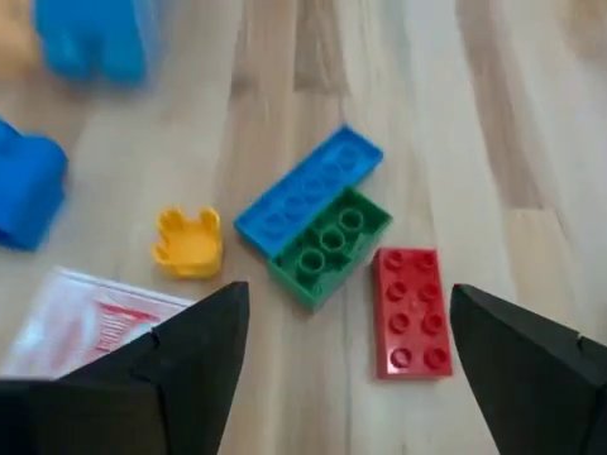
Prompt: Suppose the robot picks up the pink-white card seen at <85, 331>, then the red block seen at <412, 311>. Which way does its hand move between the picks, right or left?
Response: right

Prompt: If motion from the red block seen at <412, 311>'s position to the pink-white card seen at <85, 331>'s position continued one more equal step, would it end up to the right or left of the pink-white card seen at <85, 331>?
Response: left

